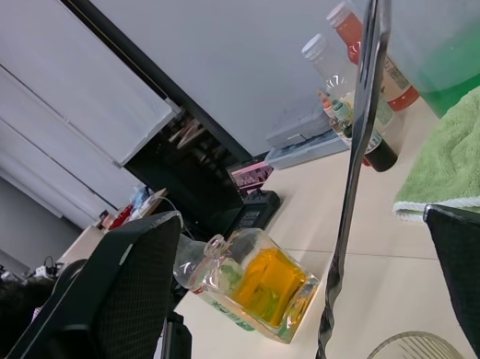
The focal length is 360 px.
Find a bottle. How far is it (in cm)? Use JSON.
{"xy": [243, 272], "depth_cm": 41.2}
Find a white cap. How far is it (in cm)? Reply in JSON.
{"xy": [317, 44], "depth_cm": 53.2}
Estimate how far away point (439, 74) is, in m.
0.454
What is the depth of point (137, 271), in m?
0.071
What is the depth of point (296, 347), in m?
0.418
